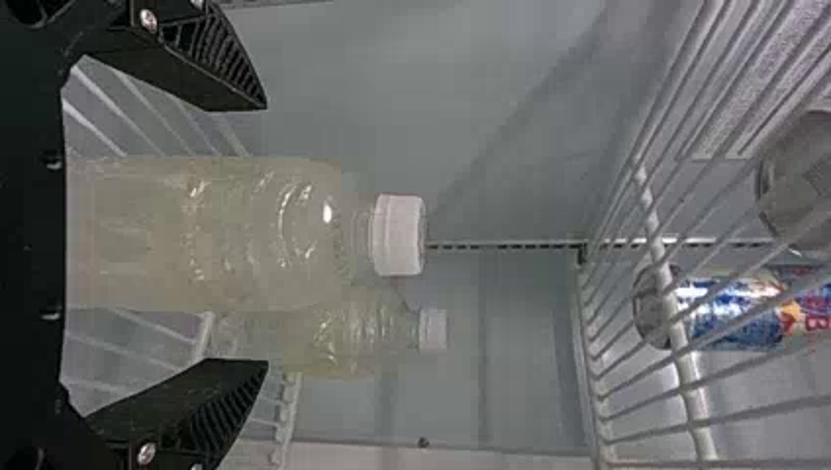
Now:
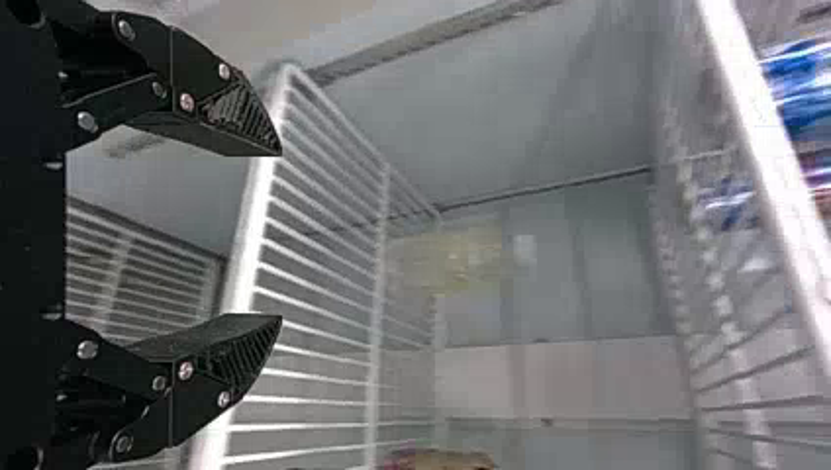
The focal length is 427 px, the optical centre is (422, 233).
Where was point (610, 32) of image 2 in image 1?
[603, 51]
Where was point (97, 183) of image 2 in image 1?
out of view
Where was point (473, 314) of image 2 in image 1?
[340, 394]
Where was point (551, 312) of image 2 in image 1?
[443, 405]
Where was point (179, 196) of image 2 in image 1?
out of view
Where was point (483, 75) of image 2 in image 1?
[418, 68]
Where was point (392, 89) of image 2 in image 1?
[279, 52]
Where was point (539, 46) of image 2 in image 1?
[508, 43]
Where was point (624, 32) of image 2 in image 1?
[620, 56]
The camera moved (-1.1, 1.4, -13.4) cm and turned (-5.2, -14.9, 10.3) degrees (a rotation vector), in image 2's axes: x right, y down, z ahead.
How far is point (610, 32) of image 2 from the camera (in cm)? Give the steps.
In image 1: (603, 51)
Lens distortion: small
Without the rotation = (603, 51) rotated by (5.2, 14.9, -10.3) degrees = (718, -78)
Parallax in y = -78 - 32 = -110 px
Pixels from centre = -78 - 233 = -311 px
Depth = (focal length · move down - pixels from centre · move ahead) / parallax = (427 · 1.4 - (-311) · (-13.4)) / (-110) = (597.8 - 4167.4) / (-110) = -3569.6 / (-110) = 32.5 cm
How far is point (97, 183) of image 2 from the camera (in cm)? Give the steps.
In image 1: out of view, so can't triangulate
Depth by eye ≈ 54.6 cm
